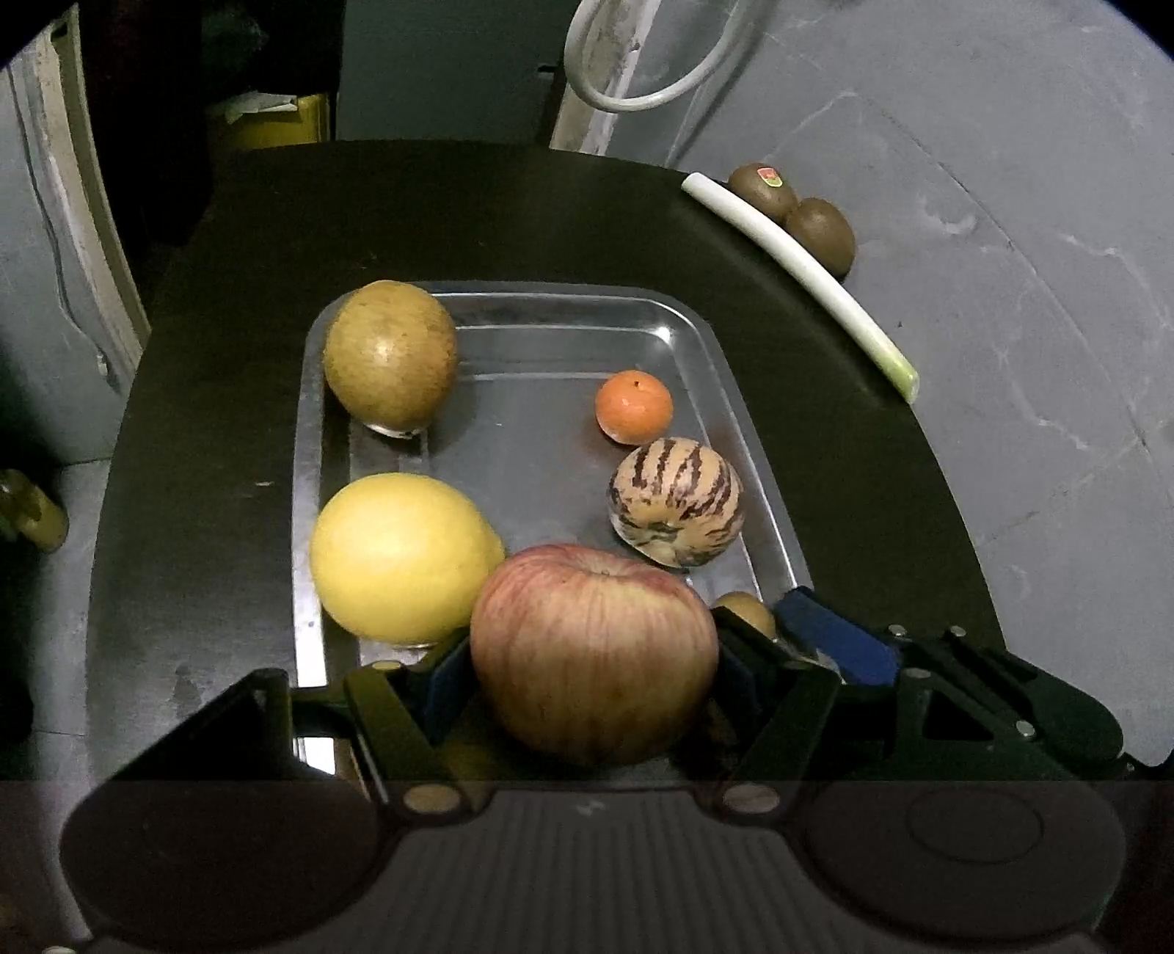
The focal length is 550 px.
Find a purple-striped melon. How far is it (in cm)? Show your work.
Pixel: (677, 502)
Edges: (626, 458), (727, 548)
Size in the image = √((727 − 626)² + (548 − 458)²) = 135 px
Real size ≈ 5.0 cm
Distance from the camera = focal length × real size ÷ size in the image = 550 × 5.0 ÷ 135 = 20.4 cm
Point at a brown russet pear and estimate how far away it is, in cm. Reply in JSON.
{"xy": [391, 353], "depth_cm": 18.0}
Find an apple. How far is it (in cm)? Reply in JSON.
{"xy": [593, 654], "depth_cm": 11.4}
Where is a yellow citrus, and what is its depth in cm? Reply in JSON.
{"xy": [402, 566], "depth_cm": 14.7}
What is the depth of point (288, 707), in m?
0.082
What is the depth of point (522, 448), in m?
0.233
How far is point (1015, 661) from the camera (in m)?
0.147
